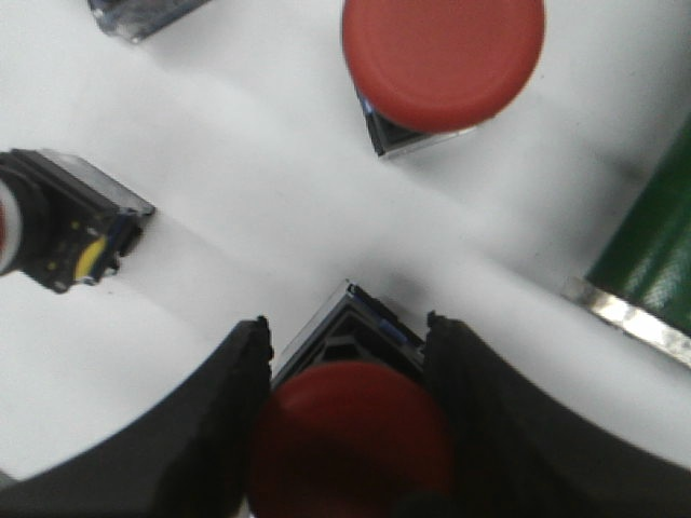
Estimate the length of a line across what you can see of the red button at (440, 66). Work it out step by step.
Physical size ≈ 3.5 cm
Edges: (349, 66), (533, 66)
Size in pixels = 533 − 349 = 184 px
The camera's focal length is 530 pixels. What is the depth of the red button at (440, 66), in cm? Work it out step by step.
Depth = focal length × physical size / size in pixels = 530 × 3.5 / 184 = 10.1 cm
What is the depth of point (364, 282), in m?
0.18
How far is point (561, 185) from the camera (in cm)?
17.3
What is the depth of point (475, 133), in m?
0.17
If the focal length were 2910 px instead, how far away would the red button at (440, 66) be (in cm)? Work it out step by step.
Depth = focal length × physical size / size in pixels = 2910 × 3.5 / 184 = 55.4 cm
